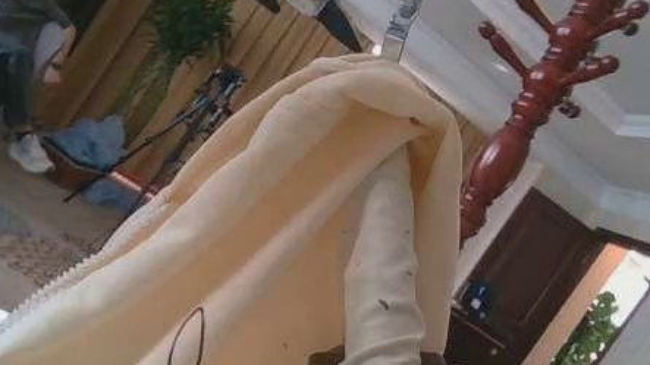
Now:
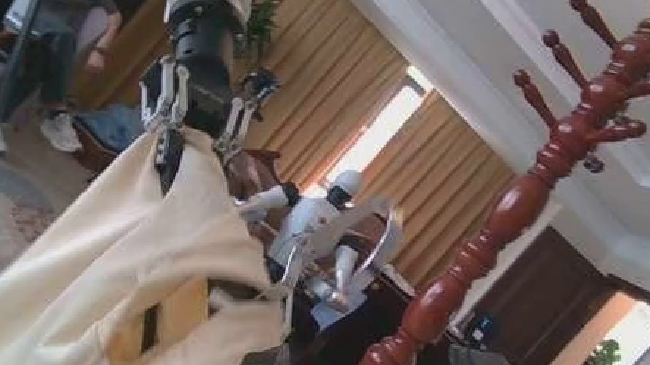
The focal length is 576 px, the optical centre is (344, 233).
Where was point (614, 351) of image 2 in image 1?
[611, 303]
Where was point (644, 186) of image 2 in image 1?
[622, 136]
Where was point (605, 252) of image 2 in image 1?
[590, 207]
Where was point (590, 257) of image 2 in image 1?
[576, 213]
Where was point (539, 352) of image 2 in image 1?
[538, 312]
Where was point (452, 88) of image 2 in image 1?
[416, 59]
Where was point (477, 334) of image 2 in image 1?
[475, 303]
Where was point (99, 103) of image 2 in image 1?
[65, 120]
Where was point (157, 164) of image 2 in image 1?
moved
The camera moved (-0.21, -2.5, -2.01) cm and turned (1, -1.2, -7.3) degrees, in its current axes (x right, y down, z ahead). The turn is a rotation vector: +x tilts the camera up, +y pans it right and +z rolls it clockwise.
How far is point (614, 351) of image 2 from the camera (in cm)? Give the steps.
In image 1: (611, 303)
Lens distortion: small
Without the rotation = (611, 303) rotated by (-1, 1.2, 7.3) degrees = (615, 349)
Parallax in y = 349 - 351 = -2 px, too small to triangulate
Depth: about 483.6 cm
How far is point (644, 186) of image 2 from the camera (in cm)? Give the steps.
In image 1: (622, 136)
Lens distortion: small
Without the rotation = (622, 136) rotated by (-1, 1.2, 7.3) degrees = (646, 182)
Parallax in y = 182 - 186 = -4 px, too small to triangulate
Depth: about 405.0 cm
